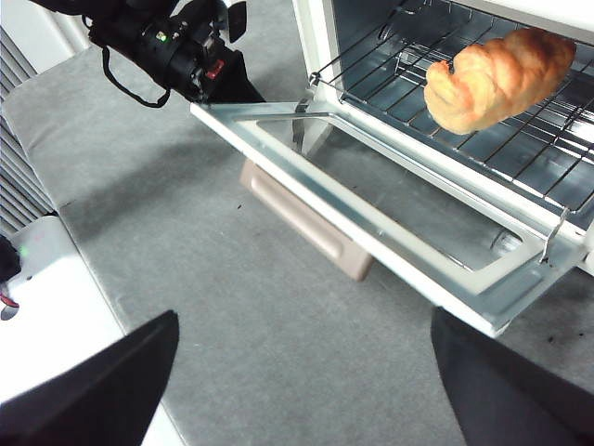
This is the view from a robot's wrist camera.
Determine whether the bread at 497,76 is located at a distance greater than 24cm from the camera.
yep

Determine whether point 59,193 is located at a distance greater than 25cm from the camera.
yep

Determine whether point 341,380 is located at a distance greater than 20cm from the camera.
yep

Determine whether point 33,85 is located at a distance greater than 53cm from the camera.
yep

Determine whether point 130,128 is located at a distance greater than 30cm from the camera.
yep

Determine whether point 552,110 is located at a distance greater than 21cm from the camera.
yep

